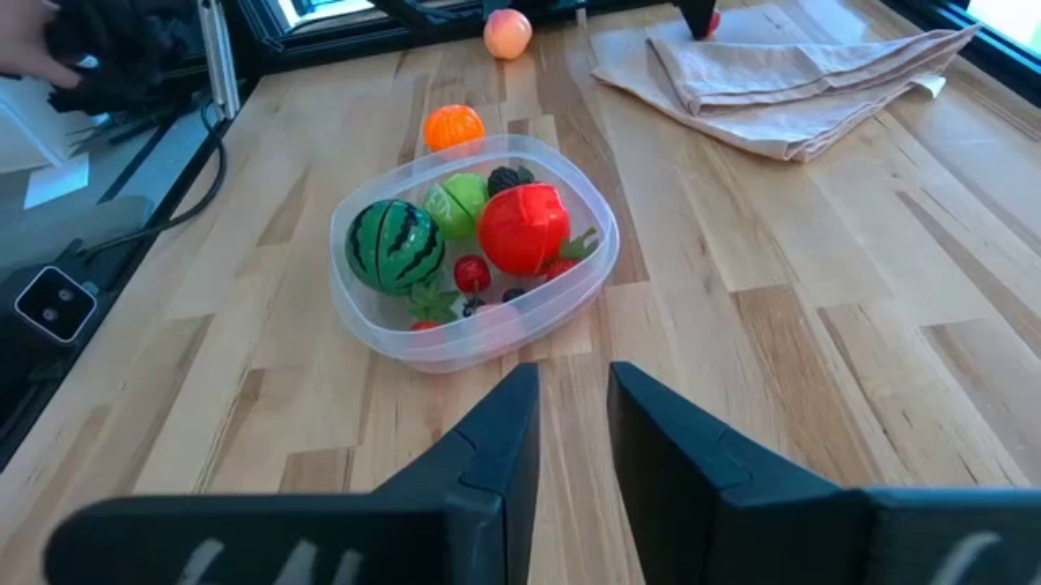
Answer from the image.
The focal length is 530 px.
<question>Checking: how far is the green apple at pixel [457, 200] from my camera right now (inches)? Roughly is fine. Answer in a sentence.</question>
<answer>It's 13 inches away.</answer>
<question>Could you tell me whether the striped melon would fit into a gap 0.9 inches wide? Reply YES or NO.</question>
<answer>NO</answer>
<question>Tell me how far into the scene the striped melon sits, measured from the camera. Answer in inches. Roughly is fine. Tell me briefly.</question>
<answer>Maybe 12 inches.</answer>
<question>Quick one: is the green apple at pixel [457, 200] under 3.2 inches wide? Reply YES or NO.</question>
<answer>YES</answer>
